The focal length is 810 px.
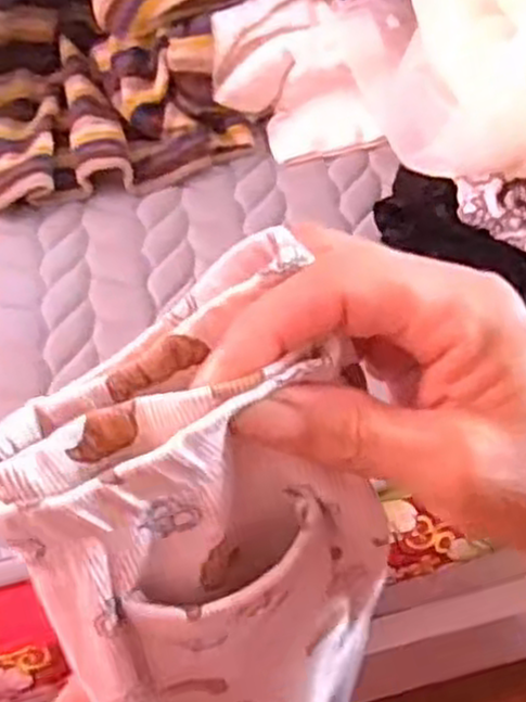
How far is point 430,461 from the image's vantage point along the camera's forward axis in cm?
20.1

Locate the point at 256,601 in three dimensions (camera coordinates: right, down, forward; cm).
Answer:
(-0.2, 7.1, 22.5)

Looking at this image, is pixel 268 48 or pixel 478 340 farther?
pixel 268 48

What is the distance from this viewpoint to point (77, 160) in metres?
0.565

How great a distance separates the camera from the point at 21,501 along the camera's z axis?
0.200 meters

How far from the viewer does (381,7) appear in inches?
21.83

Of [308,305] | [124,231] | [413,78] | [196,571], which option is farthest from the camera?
[124,231]

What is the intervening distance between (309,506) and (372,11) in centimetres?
41.9

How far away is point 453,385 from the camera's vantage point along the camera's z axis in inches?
8.28

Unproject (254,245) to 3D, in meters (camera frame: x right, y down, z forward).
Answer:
(-0.001, -0.026, 0.217)

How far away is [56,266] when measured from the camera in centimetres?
53.3

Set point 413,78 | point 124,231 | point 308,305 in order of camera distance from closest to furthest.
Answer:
point 308,305 < point 413,78 < point 124,231

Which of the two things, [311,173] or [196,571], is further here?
[311,173]

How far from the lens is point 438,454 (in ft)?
0.656

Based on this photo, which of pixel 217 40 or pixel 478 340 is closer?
pixel 478 340

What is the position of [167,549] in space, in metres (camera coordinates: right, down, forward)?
(-0.026, 0.055, 0.222)

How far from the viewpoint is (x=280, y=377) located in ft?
0.671

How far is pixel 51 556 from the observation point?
0.210 meters

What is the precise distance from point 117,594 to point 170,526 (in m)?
0.025

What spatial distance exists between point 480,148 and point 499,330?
8.64 inches

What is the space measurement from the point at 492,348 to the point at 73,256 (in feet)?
1.246

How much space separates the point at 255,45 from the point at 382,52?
84 millimetres

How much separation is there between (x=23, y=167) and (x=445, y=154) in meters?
0.282
